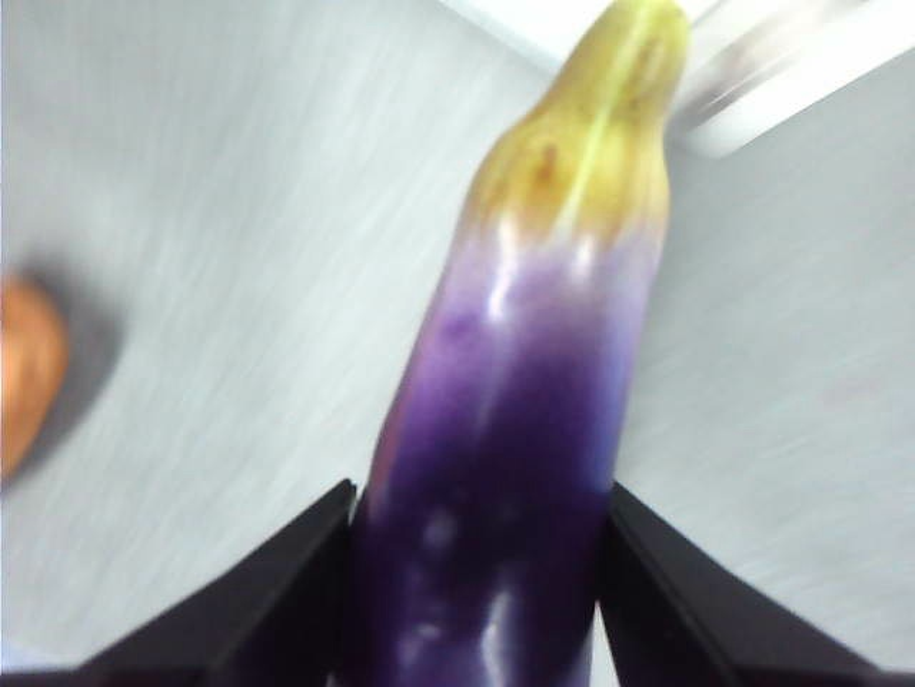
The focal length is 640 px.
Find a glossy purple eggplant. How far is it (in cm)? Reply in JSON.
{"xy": [559, 329], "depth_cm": 9.0}
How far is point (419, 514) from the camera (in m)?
0.086
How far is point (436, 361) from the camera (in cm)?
9.2
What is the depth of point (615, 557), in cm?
9.5
